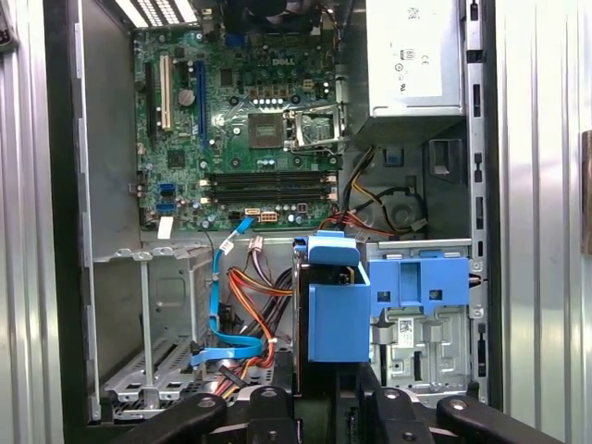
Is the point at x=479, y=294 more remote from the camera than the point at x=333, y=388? Yes.
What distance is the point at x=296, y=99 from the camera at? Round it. 44 cm.
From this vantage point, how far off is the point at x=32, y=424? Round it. 46 cm.
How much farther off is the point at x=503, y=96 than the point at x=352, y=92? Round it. 9 cm.
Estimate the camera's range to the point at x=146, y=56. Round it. 44 cm.
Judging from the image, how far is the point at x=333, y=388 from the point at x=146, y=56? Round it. 45 cm.
